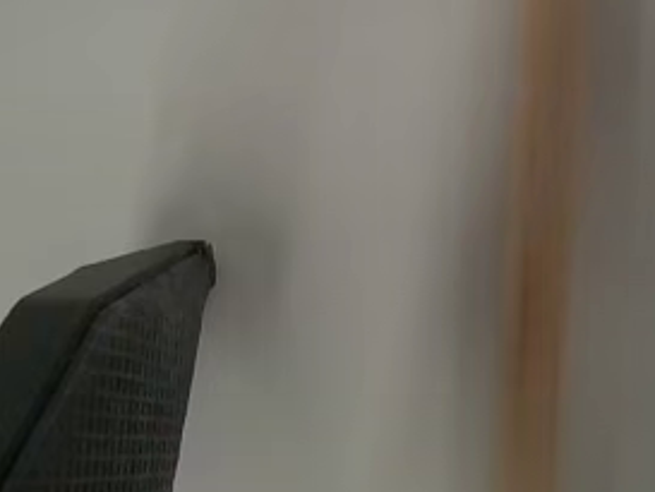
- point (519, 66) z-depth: 106mm.
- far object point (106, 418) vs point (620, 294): Point (620, 294).
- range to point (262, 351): 111mm.
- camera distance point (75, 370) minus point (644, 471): -38mm.
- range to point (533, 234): 110mm.
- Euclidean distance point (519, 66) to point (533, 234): 20mm.
